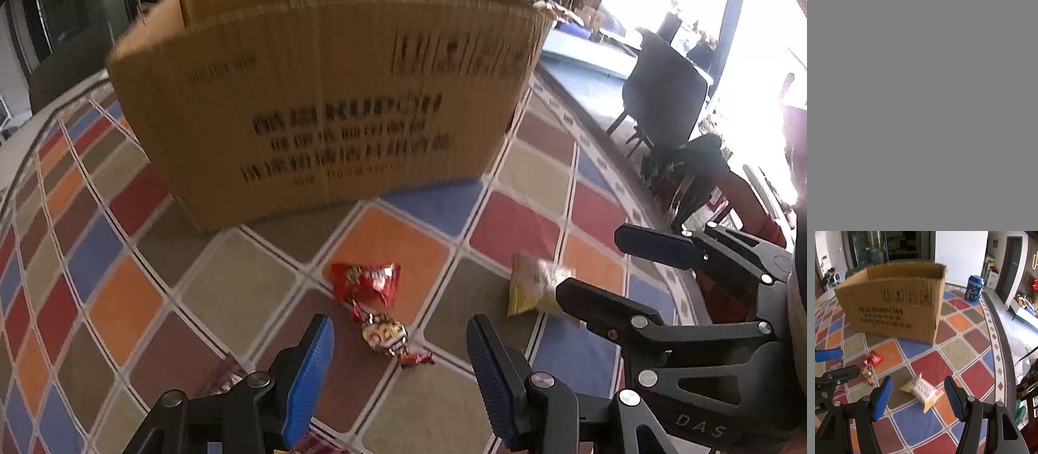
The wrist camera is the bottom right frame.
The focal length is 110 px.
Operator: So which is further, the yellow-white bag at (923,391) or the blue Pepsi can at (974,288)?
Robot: blue Pepsi can
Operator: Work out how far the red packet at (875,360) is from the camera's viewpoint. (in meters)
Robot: 0.196
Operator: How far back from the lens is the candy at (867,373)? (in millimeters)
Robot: 173
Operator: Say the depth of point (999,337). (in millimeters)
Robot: 273
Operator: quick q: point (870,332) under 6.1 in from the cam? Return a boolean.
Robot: false
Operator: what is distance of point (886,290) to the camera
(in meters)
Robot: 0.143
